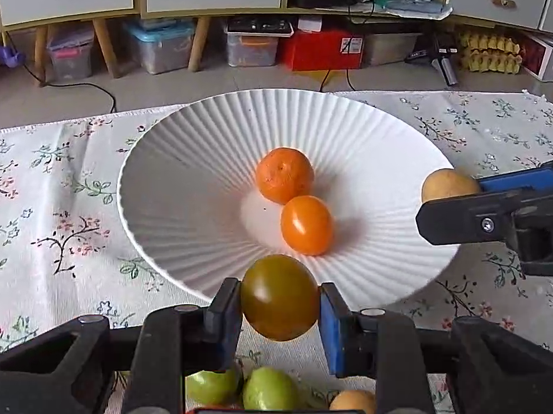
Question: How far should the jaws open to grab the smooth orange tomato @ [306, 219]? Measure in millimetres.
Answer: 30 mm

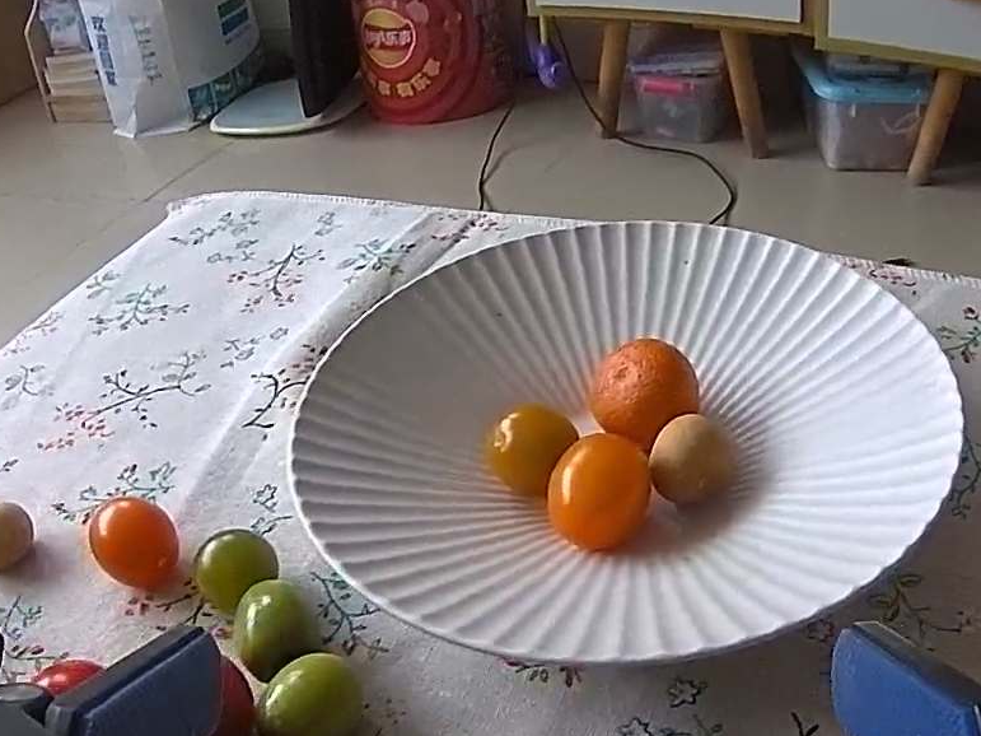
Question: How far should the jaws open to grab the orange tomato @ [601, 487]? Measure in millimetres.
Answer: 31 mm

